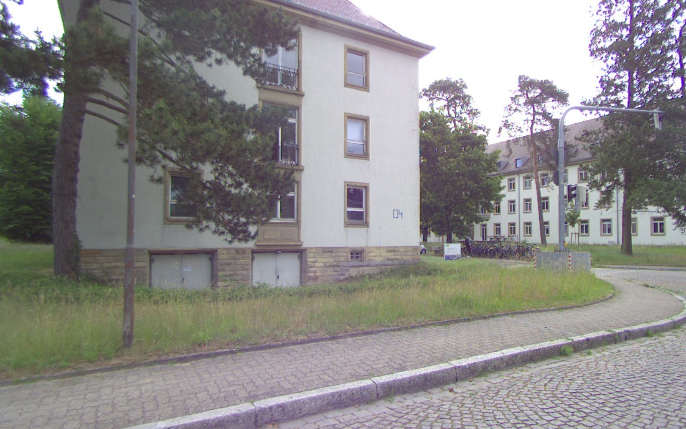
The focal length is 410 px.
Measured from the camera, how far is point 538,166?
6096 cm

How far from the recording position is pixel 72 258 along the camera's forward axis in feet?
41.5

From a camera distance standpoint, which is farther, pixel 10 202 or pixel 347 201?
pixel 10 202

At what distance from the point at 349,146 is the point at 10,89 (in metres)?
18.7

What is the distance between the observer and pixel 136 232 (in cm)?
1666

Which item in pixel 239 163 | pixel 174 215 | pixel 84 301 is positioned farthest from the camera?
pixel 174 215

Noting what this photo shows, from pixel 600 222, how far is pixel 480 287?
2428 inches

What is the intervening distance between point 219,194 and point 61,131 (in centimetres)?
522

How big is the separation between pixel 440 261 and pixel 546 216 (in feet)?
148

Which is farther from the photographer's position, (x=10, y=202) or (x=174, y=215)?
(x=10, y=202)

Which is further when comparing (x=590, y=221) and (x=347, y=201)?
(x=590, y=221)

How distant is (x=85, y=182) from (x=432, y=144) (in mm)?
27385

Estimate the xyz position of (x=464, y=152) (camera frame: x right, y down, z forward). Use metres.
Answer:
(10.31, -5.05, 34.66)

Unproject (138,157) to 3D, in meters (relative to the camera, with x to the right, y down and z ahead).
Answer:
(-4.34, -1.15, 8.97)

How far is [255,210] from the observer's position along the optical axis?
460 inches

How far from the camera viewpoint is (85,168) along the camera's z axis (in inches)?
627

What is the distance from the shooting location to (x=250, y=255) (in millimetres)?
19195

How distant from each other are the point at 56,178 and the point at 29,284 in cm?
428

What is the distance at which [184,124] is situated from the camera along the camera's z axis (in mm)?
9274

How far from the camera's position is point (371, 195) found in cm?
2206

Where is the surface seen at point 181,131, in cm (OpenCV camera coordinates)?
(-340, -169, 891)

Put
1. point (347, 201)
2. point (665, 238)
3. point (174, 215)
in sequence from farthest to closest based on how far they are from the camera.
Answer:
point (665, 238), point (347, 201), point (174, 215)

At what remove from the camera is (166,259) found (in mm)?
17486
